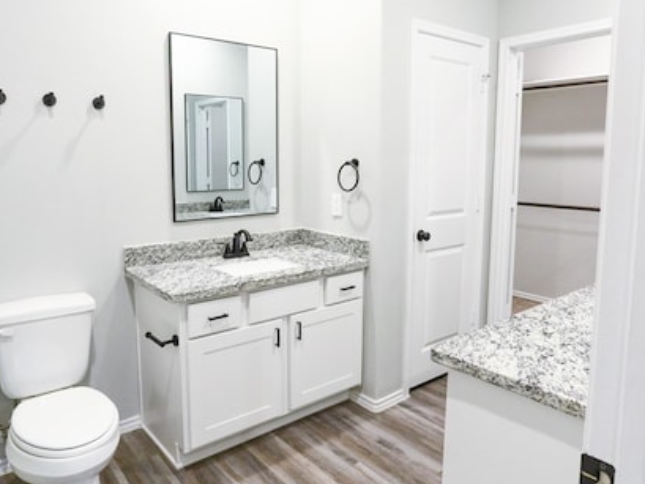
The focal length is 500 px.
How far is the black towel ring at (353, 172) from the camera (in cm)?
274.9
